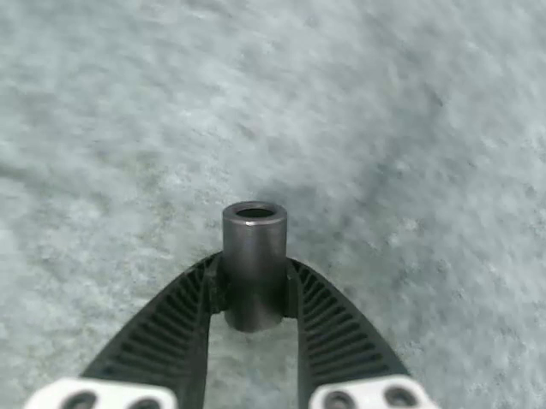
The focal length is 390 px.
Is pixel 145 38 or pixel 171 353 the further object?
pixel 145 38

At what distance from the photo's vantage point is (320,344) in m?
0.09

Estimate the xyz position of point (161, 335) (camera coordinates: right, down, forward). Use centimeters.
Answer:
(-2.6, 3.1, 9.1)

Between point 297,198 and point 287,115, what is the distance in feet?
0.10

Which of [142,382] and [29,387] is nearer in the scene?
[142,382]

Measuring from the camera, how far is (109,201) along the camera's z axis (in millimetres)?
132

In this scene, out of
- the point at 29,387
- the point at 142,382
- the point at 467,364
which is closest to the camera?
the point at 142,382

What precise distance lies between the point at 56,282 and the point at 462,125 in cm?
16.0

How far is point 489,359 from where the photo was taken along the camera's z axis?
5.99 inches

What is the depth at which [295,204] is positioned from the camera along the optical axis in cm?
14.3

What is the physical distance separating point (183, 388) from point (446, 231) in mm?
116

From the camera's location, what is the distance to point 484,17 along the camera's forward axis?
6.25 inches

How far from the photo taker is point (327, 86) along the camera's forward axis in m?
0.15

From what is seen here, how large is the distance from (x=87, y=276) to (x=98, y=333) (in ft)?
0.06

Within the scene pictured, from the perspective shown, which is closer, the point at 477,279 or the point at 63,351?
the point at 63,351

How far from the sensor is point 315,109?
0.15 meters

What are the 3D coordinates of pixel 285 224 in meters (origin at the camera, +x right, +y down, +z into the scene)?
(0.004, 0.006, 0.115)

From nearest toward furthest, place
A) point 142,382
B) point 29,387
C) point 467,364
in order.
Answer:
1. point 142,382
2. point 29,387
3. point 467,364

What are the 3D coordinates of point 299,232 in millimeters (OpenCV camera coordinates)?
(10, 10, 142)

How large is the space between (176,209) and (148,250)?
0.65 inches

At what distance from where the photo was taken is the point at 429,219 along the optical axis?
15.1 centimetres

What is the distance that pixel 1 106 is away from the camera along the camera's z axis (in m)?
0.13

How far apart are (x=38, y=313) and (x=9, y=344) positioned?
0.042 ft
